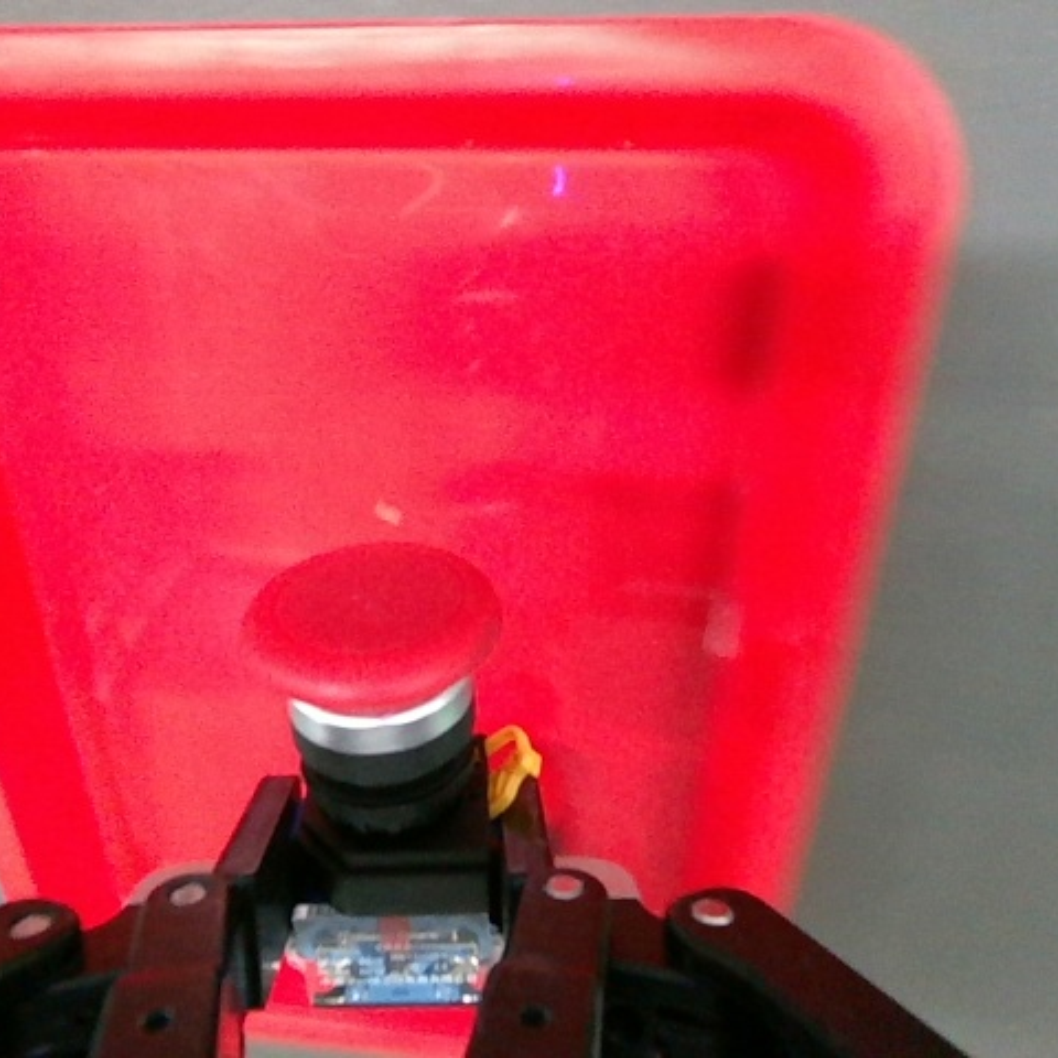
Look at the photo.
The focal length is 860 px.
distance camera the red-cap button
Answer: Estimated at 0.123 m.
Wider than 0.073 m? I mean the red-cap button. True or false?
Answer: false
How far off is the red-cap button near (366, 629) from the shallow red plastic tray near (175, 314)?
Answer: Just about 0.141 m.
